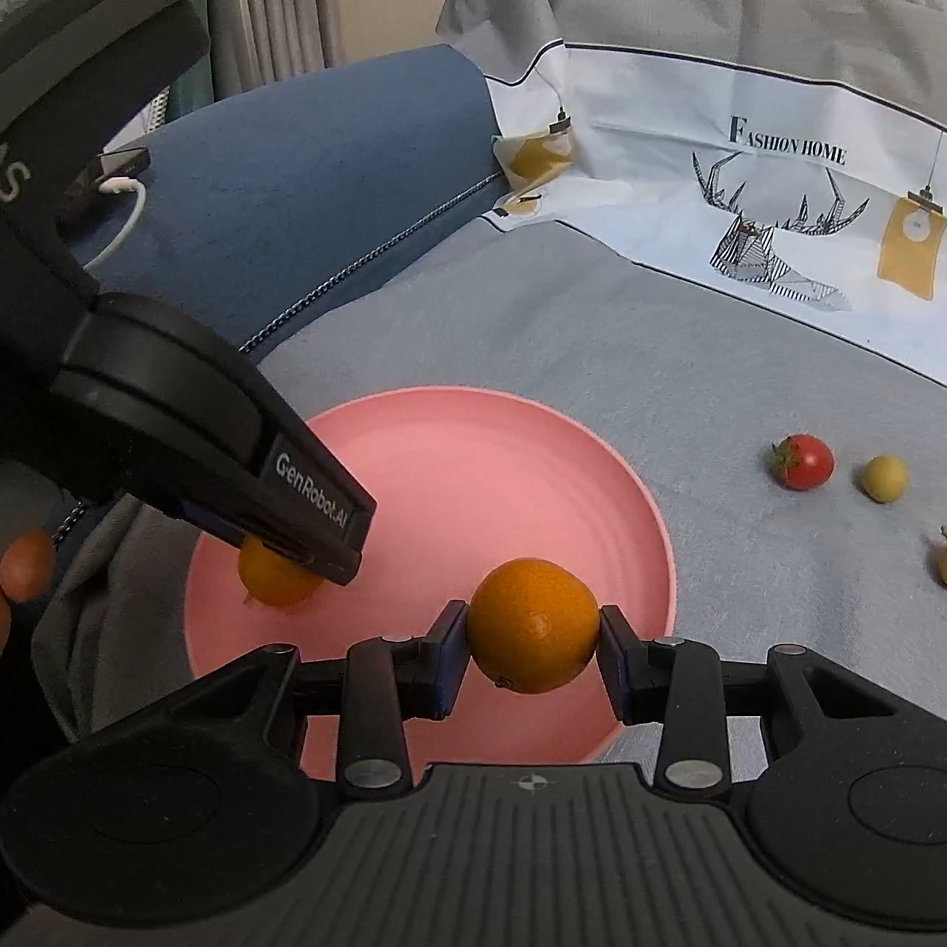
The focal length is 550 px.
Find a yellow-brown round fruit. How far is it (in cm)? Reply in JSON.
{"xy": [533, 619], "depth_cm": 12.3}
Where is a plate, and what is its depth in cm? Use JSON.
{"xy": [476, 478], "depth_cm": 25.3}
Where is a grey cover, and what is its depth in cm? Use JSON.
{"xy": [687, 376], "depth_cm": 32.3}
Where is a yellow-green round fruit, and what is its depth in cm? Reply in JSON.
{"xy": [886, 475], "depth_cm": 25.6}
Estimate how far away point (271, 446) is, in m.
0.092
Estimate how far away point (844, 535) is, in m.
0.247
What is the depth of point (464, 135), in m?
0.402
